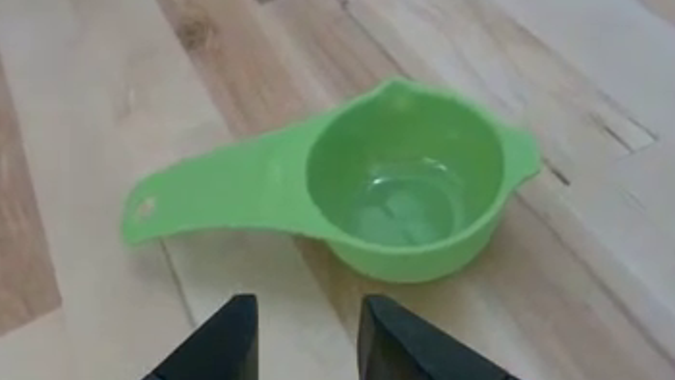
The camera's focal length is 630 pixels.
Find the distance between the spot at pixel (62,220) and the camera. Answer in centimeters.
Its depth is about 24 centimetres.

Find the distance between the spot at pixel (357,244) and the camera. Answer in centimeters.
Its depth is about 19 centimetres.

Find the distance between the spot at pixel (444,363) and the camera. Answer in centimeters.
Its depth is about 8 centimetres.

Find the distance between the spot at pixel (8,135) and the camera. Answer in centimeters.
Its depth is about 28 centimetres.

